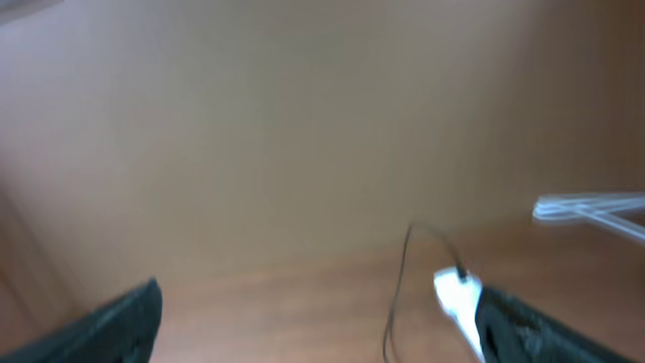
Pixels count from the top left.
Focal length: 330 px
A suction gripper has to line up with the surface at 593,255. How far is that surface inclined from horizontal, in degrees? 0
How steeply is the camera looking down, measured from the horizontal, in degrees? 17
